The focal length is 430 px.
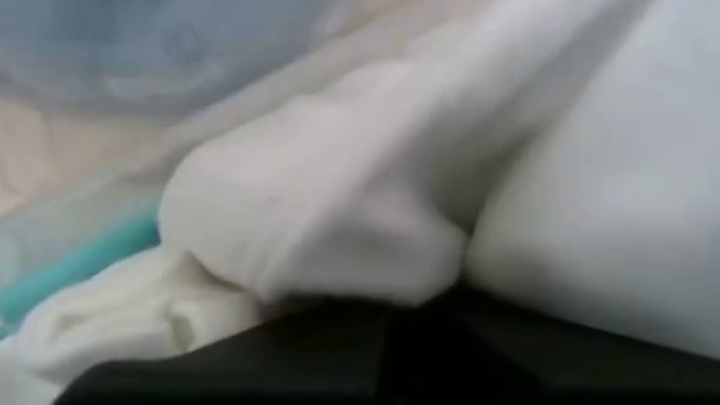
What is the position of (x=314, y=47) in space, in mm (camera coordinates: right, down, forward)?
(-14, -46, 129)

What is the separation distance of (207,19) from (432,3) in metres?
0.067

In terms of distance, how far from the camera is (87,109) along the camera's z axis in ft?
0.432

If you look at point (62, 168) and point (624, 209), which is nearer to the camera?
point (624, 209)

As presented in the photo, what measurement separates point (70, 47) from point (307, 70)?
0.073 meters

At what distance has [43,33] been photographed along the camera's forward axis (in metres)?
0.128

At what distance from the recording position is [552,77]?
0.094 meters

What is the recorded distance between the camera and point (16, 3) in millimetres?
127

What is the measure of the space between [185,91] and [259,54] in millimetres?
26

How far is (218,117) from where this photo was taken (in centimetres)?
13.1

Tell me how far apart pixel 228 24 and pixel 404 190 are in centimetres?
8.0

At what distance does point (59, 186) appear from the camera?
13.5 cm

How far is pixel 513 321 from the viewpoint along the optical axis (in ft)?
0.215

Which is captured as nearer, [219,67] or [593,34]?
[593,34]

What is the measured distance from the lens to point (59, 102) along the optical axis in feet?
0.431

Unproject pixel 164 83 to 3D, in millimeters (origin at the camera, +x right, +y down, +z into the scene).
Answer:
(-60, -37, 131)

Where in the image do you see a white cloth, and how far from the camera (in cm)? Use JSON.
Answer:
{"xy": [323, 227], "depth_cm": 7.9}

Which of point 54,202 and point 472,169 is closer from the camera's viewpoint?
point 472,169
